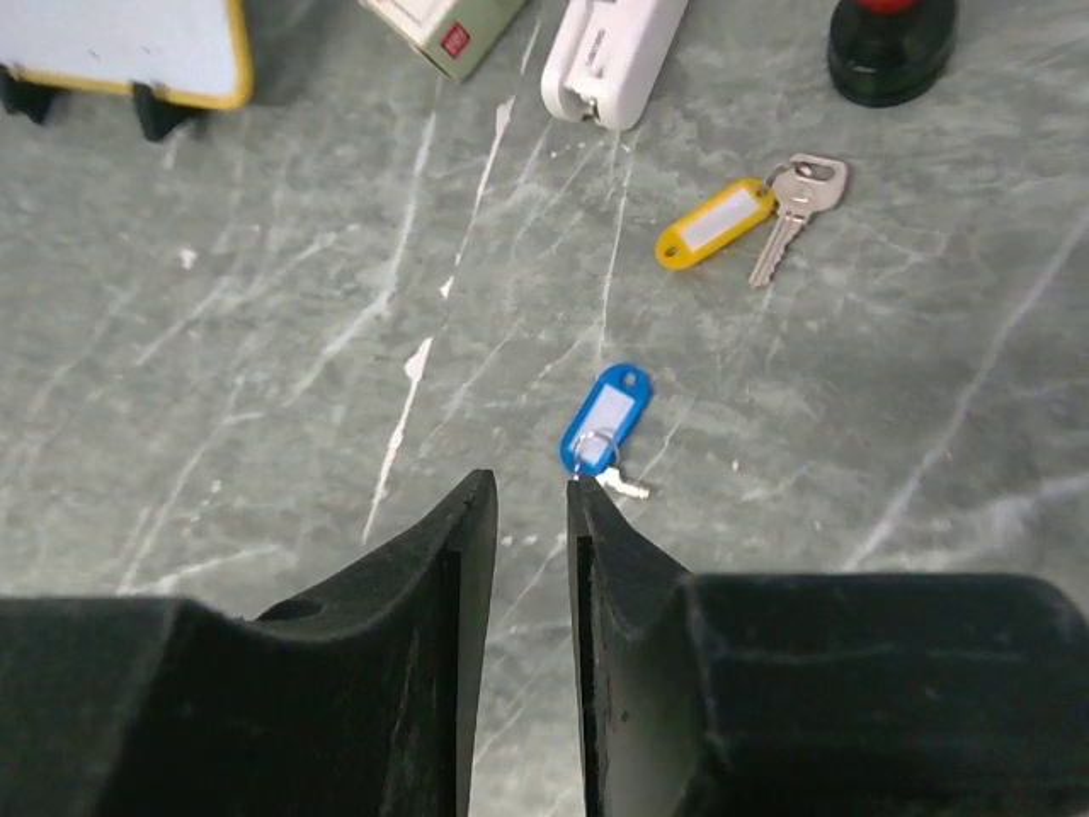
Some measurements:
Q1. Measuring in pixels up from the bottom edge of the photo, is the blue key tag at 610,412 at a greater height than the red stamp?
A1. No.

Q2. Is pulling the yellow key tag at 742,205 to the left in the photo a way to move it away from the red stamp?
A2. No.

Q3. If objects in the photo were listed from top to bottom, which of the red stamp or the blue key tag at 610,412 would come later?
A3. The blue key tag.

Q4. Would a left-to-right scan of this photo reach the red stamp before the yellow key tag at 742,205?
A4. Yes.

